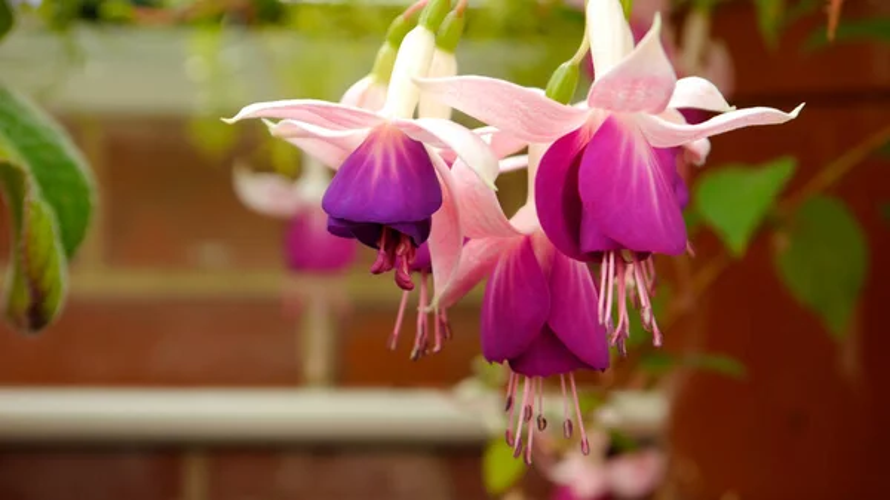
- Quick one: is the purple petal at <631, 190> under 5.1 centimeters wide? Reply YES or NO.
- YES
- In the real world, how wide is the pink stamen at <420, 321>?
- 0.2 centimeters
